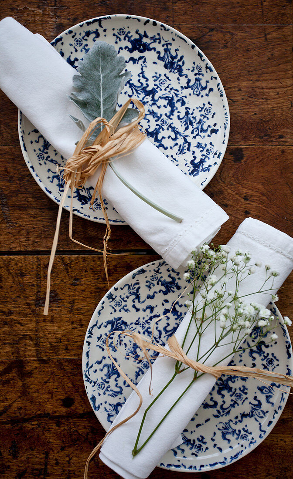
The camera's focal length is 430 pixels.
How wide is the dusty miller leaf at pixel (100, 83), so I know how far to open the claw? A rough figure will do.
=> 2 in.
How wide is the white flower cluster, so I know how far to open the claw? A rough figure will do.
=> 4 in.
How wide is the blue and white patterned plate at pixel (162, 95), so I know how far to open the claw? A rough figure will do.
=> 9 in.
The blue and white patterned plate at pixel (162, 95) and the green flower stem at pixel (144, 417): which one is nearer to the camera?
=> The green flower stem.
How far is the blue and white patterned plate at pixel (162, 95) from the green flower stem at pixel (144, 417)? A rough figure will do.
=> 13 in.
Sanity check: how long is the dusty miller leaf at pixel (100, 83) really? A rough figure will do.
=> 4 in.
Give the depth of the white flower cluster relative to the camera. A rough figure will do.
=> 16 in.
